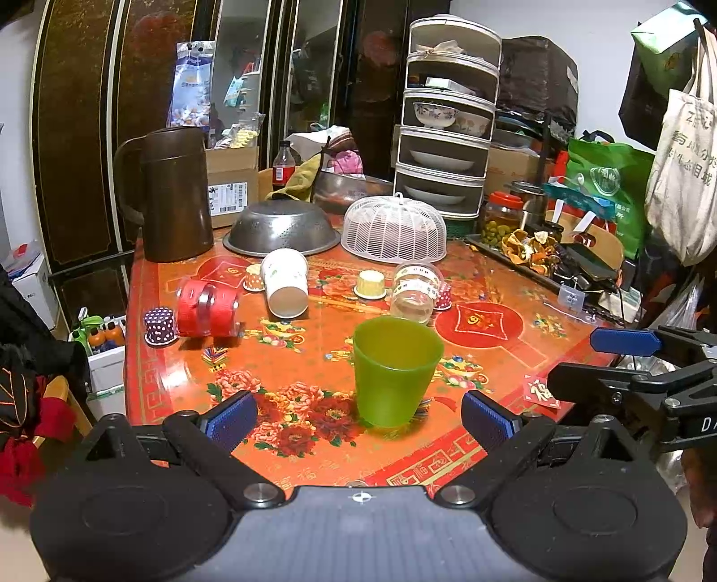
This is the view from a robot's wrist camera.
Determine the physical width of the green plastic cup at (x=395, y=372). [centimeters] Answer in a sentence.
In reality, the green plastic cup at (x=395, y=372) is 6.3 centimeters wide.

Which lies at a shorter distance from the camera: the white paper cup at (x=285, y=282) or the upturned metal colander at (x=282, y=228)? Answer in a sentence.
Checking the white paper cup at (x=285, y=282) against the upturned metal colander at (x=282, y=228), the one with less depth is the white paper cup.

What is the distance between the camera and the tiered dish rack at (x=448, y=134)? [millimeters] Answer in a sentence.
From the viewpoint of this photo, the tiered dish rack at (x=448, y=134) is 646 millimeters away.

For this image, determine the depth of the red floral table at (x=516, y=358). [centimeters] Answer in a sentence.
Seen from the camera, the red floral table at (x=516, y=358) lies at a depth of 39.8 centimeters.

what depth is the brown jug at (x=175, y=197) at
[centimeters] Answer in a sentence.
The brown jug at (x=175, y=197) sits 51.9 centimeters from the camera.

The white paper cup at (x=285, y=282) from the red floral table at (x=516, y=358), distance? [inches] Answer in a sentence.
The 3D distance between the white paper cup at (x=285, y=282) and the red floral table at (x=516, y=358) comes to 12.2 inches.

